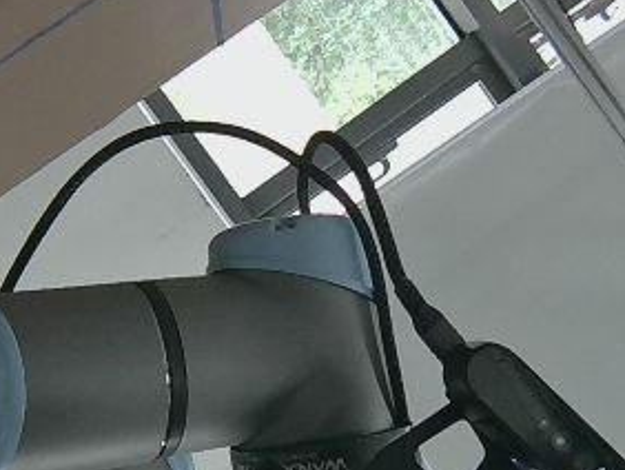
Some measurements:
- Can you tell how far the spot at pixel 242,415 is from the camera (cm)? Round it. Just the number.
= 45
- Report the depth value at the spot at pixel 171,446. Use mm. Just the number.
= 438
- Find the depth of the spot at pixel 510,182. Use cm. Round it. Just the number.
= 271
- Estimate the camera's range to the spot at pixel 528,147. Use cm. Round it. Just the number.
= 273
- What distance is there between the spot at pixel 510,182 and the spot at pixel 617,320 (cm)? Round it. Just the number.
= 46
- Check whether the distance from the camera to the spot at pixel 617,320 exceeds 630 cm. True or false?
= false
